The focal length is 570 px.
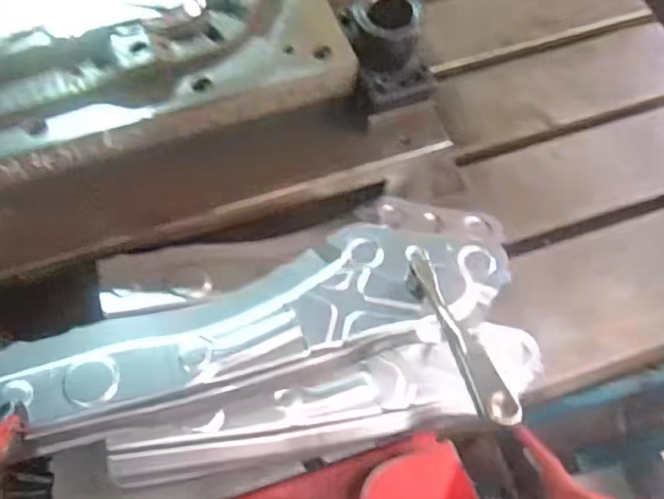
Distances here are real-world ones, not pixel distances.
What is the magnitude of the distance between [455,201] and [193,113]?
0.40 m

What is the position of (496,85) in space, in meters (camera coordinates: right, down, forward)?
(0.234, -0.232, 0.905)

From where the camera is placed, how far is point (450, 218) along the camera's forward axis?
2.265ft

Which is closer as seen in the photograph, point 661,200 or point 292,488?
point 292,488

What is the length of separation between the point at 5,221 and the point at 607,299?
730mm

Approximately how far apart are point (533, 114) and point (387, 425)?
1.795 ft

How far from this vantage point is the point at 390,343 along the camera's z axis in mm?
472

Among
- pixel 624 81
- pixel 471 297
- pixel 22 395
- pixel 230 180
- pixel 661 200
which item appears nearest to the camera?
pixel 22 395

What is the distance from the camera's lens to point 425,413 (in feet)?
1.80

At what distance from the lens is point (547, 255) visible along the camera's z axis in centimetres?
75.1

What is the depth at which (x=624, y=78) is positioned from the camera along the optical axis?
3.033 ft

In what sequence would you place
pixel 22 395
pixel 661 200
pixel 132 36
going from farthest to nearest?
pixel 661 200, pixel 132 36, pixel 22 395

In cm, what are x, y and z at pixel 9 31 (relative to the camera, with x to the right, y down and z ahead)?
(-31.2, -20.6, 55.6)

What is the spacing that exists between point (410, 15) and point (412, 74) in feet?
0.18

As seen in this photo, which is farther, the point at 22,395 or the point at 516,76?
the point at 516,76

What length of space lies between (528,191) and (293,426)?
19.95 inches

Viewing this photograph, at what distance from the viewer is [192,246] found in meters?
0.59

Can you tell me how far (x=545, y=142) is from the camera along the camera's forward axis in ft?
2.86

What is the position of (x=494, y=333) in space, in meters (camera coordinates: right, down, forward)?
(0.172, 0.094, 0.630)

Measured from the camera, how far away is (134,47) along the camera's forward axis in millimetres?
565

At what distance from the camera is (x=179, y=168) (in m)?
0.62

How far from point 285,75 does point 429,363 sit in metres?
0.32

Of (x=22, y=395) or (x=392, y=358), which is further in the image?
(x=392, y=358)
